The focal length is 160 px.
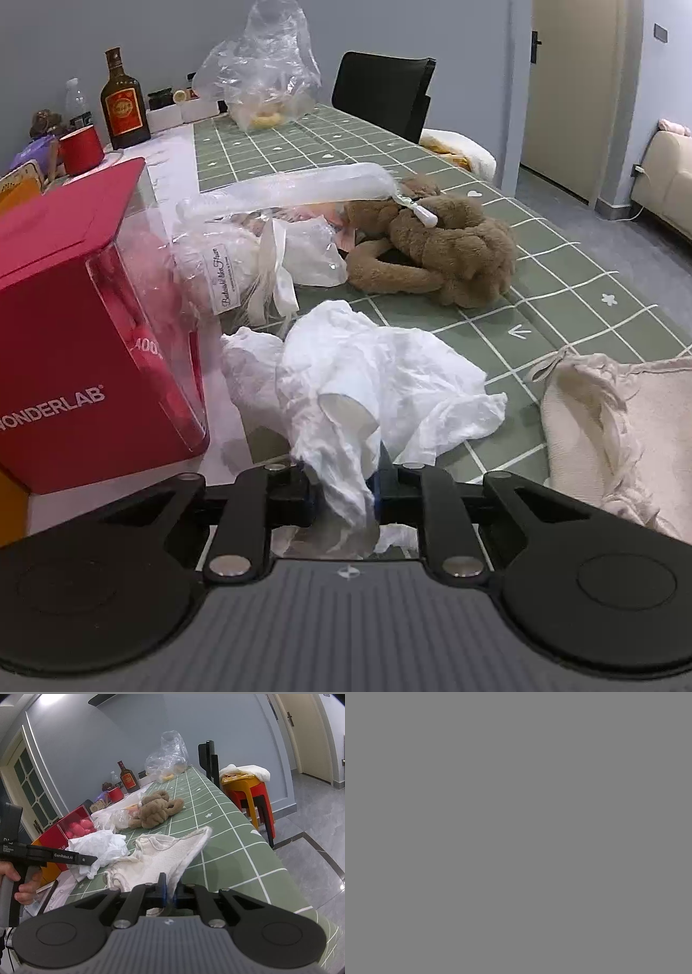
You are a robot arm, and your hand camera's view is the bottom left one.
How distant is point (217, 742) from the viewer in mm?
1076

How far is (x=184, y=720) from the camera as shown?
99.5cm

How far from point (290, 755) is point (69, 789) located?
3.209 metres

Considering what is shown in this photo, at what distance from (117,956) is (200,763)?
1.103 m

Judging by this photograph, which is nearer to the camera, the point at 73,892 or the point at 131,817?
the point at 73,892

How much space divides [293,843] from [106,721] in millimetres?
1822

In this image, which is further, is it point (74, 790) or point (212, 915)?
point (74, 790)

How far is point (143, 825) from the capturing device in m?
0.333

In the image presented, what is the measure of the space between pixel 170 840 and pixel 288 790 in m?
1.625

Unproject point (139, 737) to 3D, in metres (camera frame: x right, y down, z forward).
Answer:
(-0.238, -0.807, 1.071)

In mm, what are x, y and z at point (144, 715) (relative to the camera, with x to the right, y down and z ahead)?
(-199, -976, 972)

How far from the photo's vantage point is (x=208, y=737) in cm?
106.2

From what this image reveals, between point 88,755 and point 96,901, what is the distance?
1464 millimetres

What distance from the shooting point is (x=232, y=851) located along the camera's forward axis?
17.8 centimetres

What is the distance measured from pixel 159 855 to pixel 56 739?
166.9 cm

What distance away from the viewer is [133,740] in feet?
3.554

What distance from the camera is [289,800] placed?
1.265 m

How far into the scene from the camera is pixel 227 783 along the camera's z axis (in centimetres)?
97.9

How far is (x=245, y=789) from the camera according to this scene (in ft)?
3.016

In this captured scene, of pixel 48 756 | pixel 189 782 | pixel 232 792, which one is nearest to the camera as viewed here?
pixel 189 782

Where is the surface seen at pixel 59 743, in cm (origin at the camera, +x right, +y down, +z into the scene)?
(-104.2, -91.1, 104.3)

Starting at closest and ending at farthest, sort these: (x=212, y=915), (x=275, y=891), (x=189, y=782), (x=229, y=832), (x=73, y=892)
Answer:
1. (x=212, y=915)
2. (x=275, y=891)
3. (x=229, y=832)
4. (x=73, y=892)
5. (x=189, y=782)

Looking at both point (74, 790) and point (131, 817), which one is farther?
point (74, 790)
